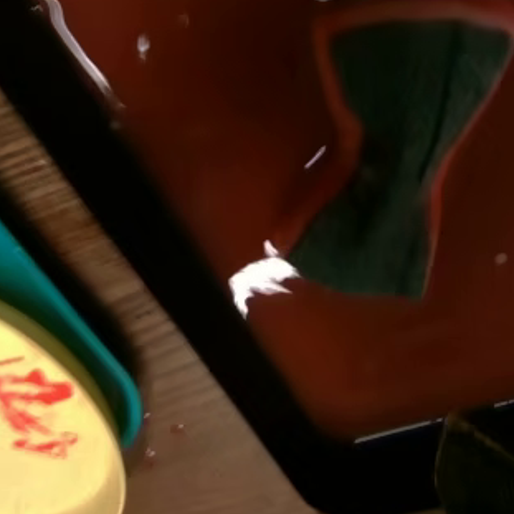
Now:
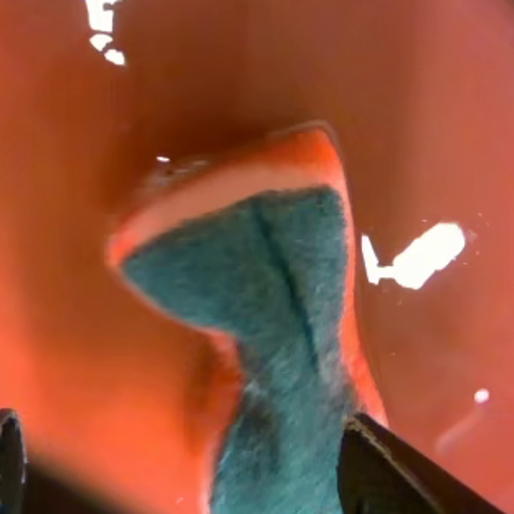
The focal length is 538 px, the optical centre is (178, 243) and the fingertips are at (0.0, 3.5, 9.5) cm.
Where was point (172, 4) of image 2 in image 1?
out of view
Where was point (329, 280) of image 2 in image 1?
[468, 107]
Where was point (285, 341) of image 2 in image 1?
[420, 139]
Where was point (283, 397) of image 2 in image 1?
[396, 182]
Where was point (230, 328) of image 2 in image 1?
[384, 114]
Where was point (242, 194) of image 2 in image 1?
[441, 16]
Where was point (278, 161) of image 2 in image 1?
[471, 3]
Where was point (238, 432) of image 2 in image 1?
[337, 205]
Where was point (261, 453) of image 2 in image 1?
[347, 224]
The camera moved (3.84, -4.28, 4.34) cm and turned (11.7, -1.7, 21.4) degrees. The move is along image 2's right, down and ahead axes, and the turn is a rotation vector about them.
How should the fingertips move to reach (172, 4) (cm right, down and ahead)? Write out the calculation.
Match in image 1: out of view, so can't triangulate
Depth by eye ≈ 11.6 cm
Right of the camera = (x - centre x) × depth / focal length = (172 - 178) × 11.6 / 538 = -0.1 cm
Down from the camera = (y - centre y) × depth / focal length = (4 - 243) × 11.6 / 538 = -5.2 cm
Offset = (right, down, depth) - fingertips = (-0.1, -5.2, 11.6) - (0.0, 3.5, 9.5) = (-0.1, -8.7, 2.1) cm
Between the fingers? no
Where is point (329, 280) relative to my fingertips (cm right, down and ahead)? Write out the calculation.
Match in image 1: (468, 107)
Lens distortion: small
Without the rotation = (468, 107) rotated by (-11.7, 1.7, -21.4) degrees = (426, 121)
Parallax in y = 121 - 280 = -159 px
Pixels from centre = 121 - 243 = -122 px
Depth = (focal length × move down - pixels from centre × move ahead) / parallax = (538 × (-4.28) - (-122) × 4.34) / (-159) = (-2302.64 - (-529.48)) / (-159) = -1773.16 / (-159) = 11.2 cm
Right of the camera = (x - centre x) × depth / focal length = (329 - 178) × 11.2 / 538 = 3.1 cm
Down from the camera = (y - centre y) × depth / focal length = (280 - 243) × 11.2 / 538 = 0.8 cm
Offset = (right, down, depth) - fingertips = (3.1, 0.8, 11.2) - (0.0, 3.5, 9.5) = (3.1, -2.7, 1.7) cm
Between the fingers? no
